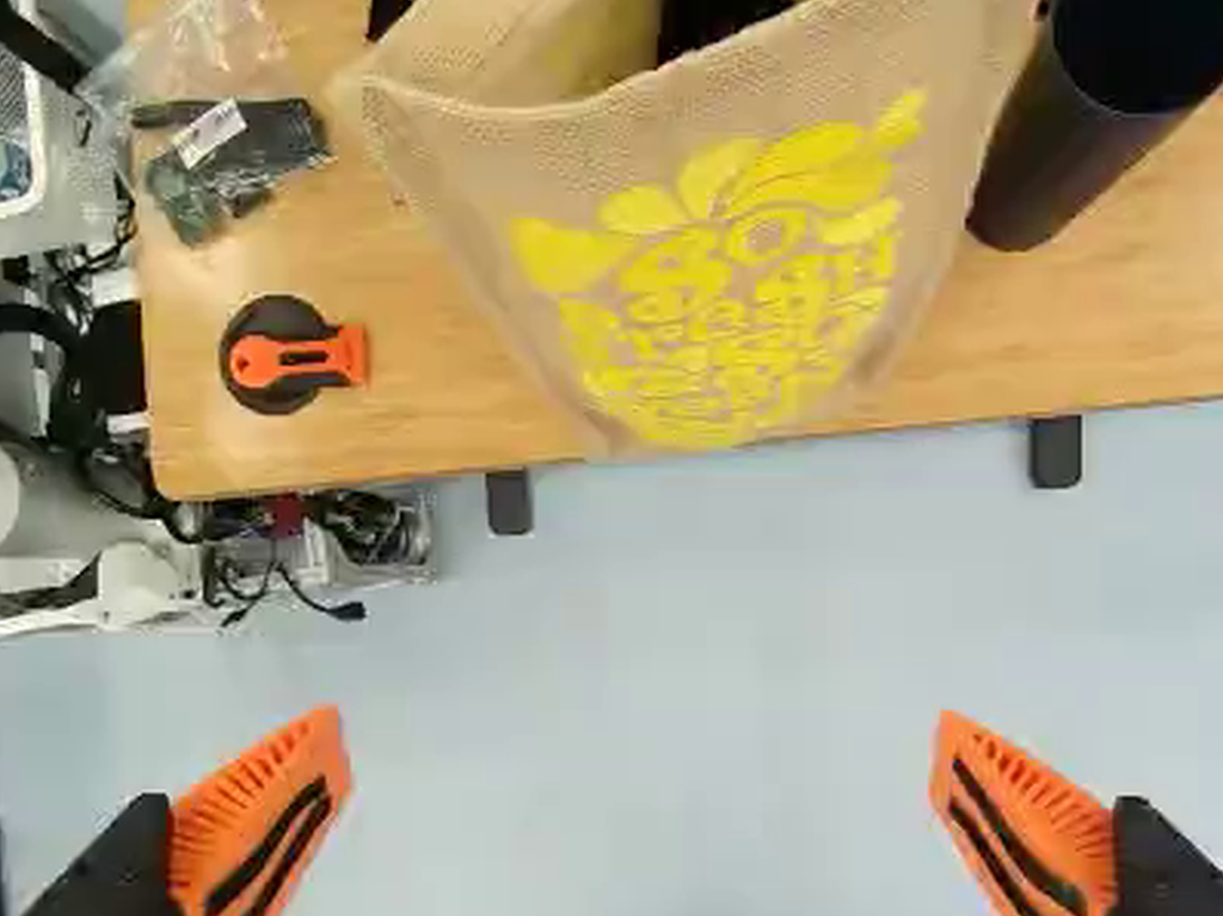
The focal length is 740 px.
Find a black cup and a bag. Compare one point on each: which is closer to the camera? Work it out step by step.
Black cup: pixel (1144, 32), depth: about 37.3 cm
Bag: pixel (708, 238), depth: about 27.3 cm
Compare the depths: 27.3 < 37.3
Closer to the camera: bag
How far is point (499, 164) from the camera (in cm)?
22.4
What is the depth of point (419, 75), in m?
0.225
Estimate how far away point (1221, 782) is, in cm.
110.8
